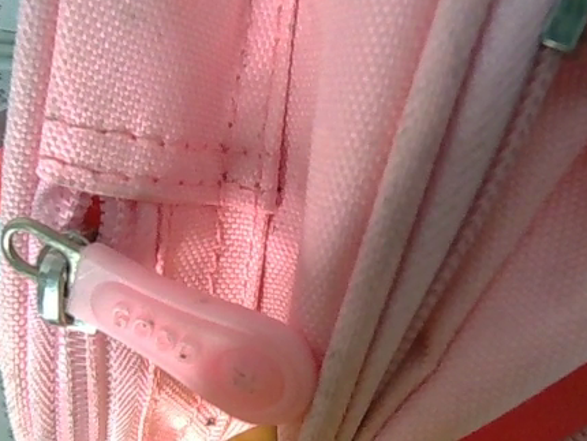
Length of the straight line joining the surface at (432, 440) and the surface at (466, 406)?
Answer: 0.8 centimetres.
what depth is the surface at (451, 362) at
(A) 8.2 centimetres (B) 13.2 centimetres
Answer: A
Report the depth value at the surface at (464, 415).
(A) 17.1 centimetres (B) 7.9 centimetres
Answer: B
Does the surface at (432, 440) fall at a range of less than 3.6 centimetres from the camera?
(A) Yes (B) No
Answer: B
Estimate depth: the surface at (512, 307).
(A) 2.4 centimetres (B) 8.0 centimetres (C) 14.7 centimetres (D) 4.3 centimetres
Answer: B
